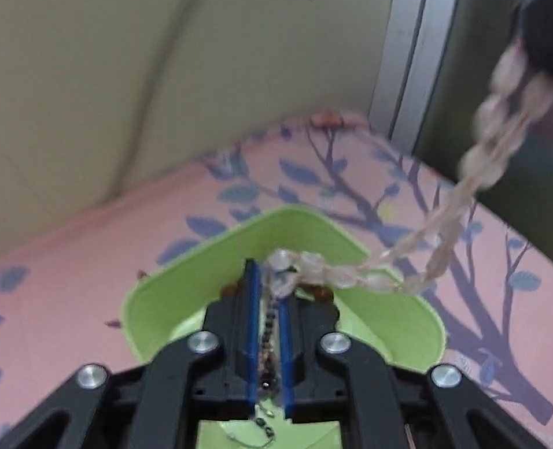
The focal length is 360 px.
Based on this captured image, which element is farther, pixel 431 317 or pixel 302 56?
pixel 302 56

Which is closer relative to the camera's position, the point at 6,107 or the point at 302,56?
the point at 6,107

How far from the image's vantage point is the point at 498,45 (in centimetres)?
33.8

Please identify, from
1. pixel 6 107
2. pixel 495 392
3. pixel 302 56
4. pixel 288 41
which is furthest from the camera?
pixel 302 56

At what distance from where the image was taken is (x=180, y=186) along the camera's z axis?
374mm

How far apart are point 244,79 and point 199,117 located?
2.47 inches

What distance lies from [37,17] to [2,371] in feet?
0.958

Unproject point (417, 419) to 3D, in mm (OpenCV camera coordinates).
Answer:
(31, 44, 67)

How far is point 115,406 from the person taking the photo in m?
0.065

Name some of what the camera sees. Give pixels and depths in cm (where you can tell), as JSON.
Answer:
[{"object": "pink bedsheet", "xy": [40, 264], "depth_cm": 29.9}, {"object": "green tray", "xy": [168, 288], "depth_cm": 25.0}, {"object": "darker chain", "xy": [269, 432]}, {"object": "pale beaded necklace", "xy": [480, 166]}]

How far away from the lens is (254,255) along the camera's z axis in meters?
0.290

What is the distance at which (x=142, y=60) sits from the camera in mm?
267

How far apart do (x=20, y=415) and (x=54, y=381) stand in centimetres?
4.6

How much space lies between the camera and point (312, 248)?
29.4cm

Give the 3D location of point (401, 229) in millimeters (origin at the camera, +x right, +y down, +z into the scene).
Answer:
(128, 7, 351)

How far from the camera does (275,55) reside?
0.354 meters

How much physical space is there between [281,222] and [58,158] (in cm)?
20.9

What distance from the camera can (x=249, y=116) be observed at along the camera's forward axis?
0.392 m
